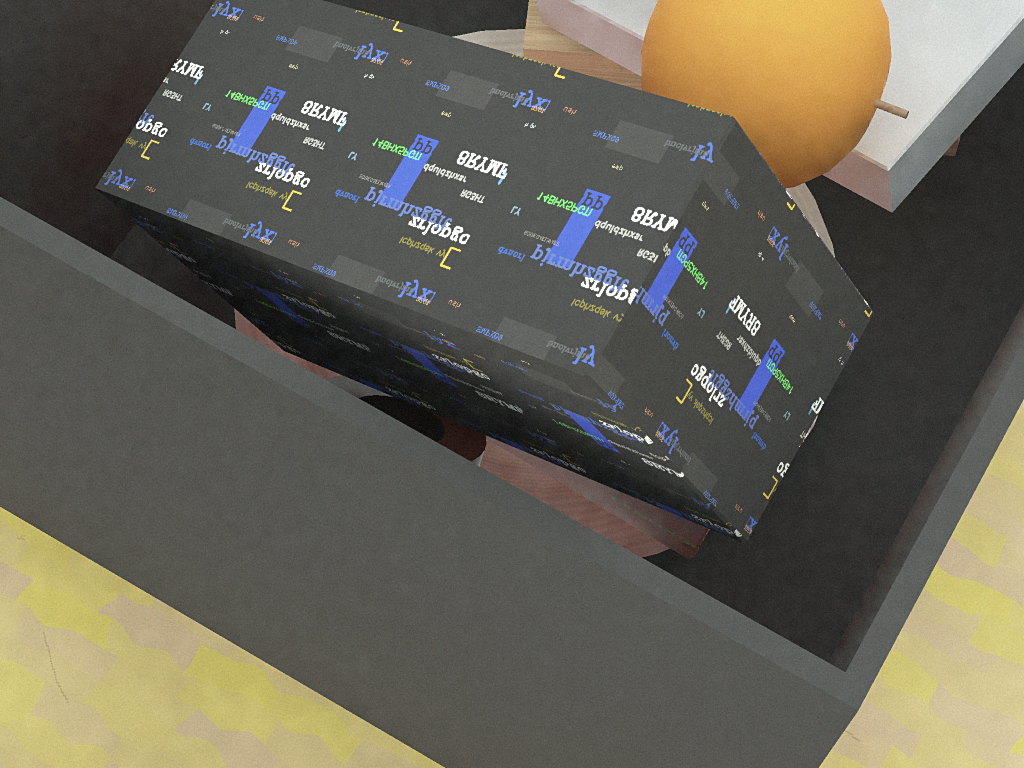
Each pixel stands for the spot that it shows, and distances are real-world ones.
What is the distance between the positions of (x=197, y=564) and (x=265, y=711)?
0.067 m

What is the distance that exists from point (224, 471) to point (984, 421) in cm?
20.6

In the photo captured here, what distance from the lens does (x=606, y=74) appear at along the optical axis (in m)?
0.818

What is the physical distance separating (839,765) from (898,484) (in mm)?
103

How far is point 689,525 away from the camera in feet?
2.336

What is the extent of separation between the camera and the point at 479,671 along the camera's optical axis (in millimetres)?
674

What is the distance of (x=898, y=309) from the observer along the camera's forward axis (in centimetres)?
85.2

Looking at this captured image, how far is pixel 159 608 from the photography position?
0.783 metres

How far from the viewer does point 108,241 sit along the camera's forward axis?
0.825 meters

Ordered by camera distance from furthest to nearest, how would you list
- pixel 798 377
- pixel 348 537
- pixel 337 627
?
pixel 337 627 → pixel 348 537 → pixel 798 377

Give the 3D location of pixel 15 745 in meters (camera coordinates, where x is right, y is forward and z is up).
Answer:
(-0.159, 0.759, -0.116)

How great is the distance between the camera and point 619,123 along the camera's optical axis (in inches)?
21.98

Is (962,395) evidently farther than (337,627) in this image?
Yes

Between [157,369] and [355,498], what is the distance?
6.1 cm

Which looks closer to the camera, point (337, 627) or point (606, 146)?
point (606, 146)

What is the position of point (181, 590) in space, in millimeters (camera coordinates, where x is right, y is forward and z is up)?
(-106, 762, -66)

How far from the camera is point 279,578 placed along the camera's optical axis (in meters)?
0.701

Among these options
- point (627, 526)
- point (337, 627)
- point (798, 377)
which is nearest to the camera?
point (798, 377)

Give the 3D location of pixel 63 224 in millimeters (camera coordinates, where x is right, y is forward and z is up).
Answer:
(-147, 778, 52)

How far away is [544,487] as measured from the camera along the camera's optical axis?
31.51 inches

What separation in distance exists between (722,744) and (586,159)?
164mm

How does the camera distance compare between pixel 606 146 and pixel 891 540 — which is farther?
pixel 891 540

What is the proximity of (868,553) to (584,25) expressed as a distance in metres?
0.204
